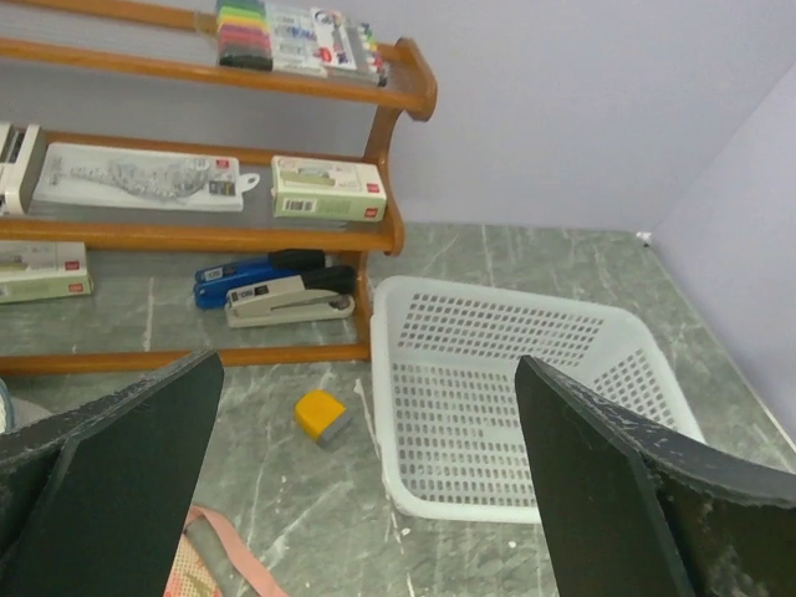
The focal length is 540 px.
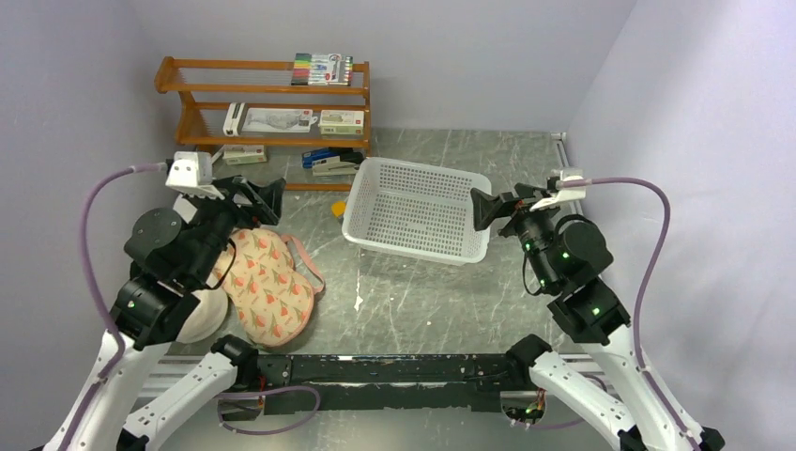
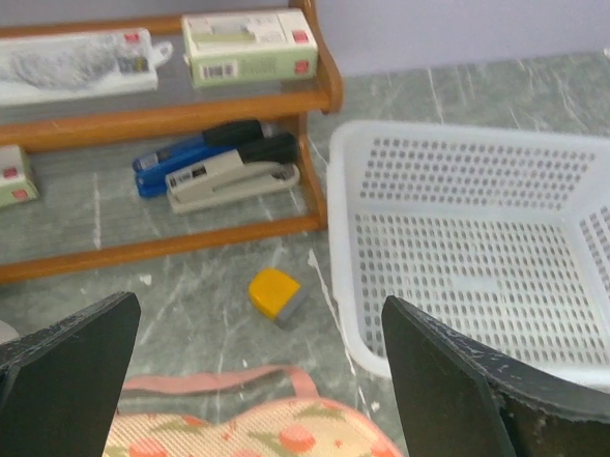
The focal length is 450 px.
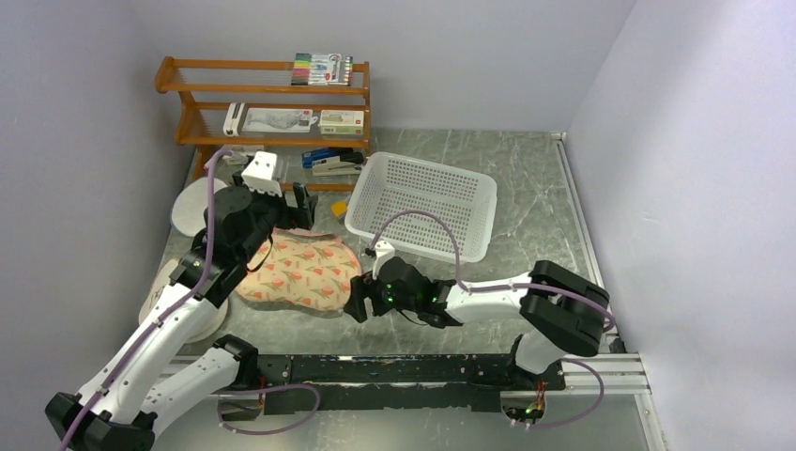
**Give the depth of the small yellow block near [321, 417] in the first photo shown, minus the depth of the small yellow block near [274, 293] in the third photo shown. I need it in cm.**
10.6 centimeters

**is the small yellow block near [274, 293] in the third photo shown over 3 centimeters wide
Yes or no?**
yes

